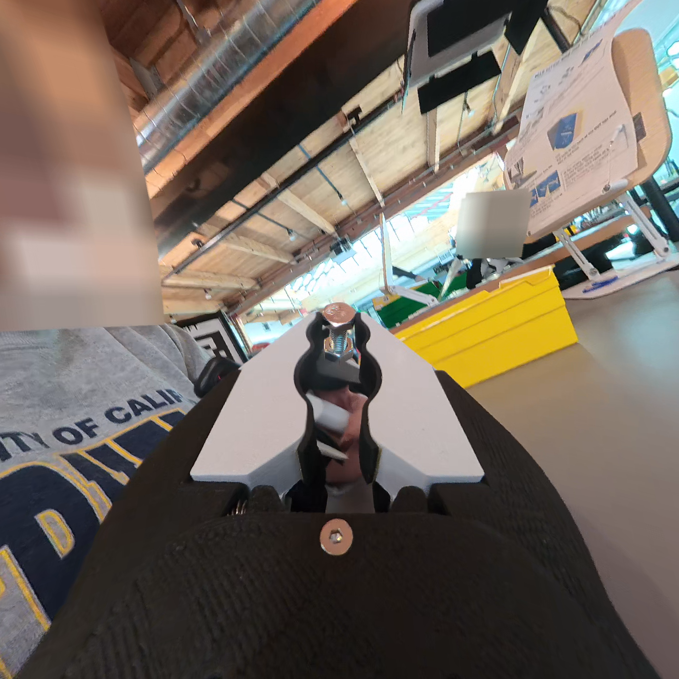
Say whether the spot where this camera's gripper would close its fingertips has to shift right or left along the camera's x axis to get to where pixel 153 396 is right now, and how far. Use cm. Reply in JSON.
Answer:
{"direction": "left", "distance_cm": 19.2}

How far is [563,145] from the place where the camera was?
56.6 centimetres

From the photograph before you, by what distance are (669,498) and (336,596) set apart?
0.18 meters

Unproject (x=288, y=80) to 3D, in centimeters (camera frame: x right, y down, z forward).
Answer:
(-34.9, -178.0, 196.0)

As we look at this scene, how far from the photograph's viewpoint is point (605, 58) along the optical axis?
0.46m

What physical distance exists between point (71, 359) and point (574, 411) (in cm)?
43.9

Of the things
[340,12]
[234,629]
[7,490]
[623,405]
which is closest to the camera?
[234,629]

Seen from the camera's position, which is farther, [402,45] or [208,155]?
[208,155]

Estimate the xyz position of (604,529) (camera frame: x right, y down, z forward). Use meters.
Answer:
(0.124, 0.089, 0.133)

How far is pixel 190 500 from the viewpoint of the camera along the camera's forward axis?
0.06 metres

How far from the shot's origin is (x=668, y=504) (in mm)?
129

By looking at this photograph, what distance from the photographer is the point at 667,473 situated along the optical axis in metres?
0.14

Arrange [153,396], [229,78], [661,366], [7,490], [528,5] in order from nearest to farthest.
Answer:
1. [7,490]
2. [661,366]
3. [153,396]
4. [528,5]
5. [229,78]

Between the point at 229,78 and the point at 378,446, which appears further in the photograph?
the point at 229,78

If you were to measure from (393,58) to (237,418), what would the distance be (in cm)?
270.0

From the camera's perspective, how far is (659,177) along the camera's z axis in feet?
10.83

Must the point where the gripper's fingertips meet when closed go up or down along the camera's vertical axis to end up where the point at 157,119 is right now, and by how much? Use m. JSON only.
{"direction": "up", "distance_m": 1.442}

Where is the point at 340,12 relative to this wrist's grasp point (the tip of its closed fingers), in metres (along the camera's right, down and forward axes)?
(0.006, -2.203, 1.780)

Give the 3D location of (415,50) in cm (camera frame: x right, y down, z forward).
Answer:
(18.4, -70.4, 69.4)

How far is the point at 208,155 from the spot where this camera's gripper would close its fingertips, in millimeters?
2791

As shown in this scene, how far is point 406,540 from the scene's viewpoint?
4.9 cm

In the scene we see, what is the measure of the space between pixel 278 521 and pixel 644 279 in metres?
0.69

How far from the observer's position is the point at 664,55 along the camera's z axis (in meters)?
3.73

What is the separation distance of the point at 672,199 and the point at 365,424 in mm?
2916

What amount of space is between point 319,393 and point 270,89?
2.55 meters

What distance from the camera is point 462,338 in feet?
1.26

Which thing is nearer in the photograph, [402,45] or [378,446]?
[378,446]
